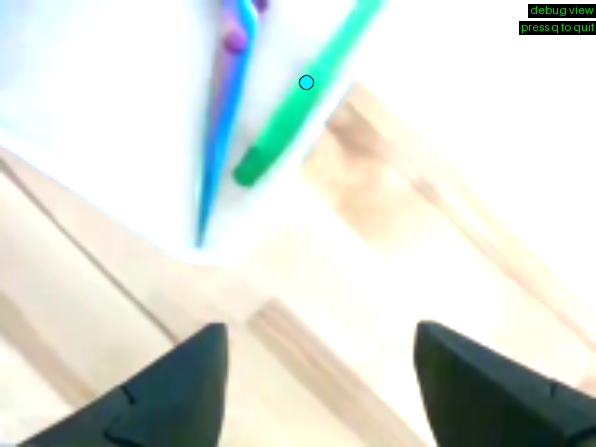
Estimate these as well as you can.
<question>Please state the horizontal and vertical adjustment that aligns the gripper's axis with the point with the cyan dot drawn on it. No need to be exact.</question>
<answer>Slide 0 cm to the left and 6 cm up.</answer>
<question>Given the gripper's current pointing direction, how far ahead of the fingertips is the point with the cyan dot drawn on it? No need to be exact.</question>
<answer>About 13 cm.</answer>
